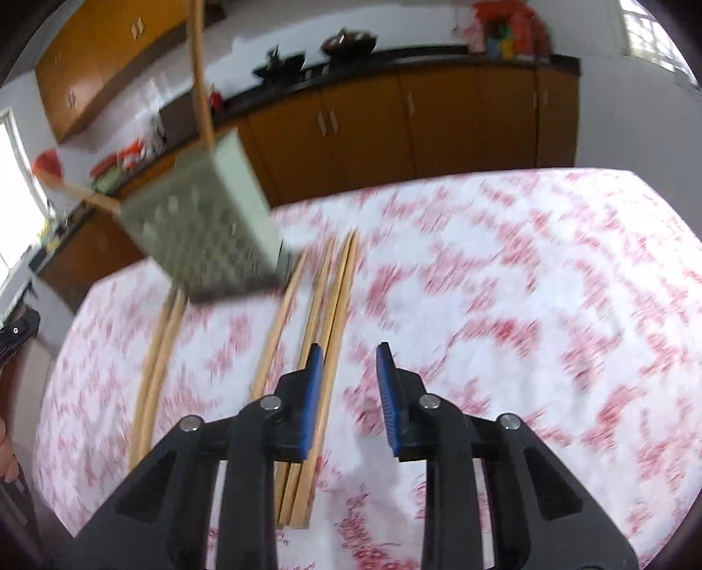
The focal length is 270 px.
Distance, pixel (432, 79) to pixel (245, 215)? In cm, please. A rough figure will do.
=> I'd say 126cm.
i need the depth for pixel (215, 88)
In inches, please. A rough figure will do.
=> 49in.
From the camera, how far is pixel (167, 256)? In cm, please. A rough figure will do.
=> I'd estimate 21cm.
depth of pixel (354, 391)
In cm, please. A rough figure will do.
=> It's about 17cm away.
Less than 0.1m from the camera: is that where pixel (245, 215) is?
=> No.
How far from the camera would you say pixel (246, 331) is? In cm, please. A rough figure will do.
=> Its depth is about 22cm.
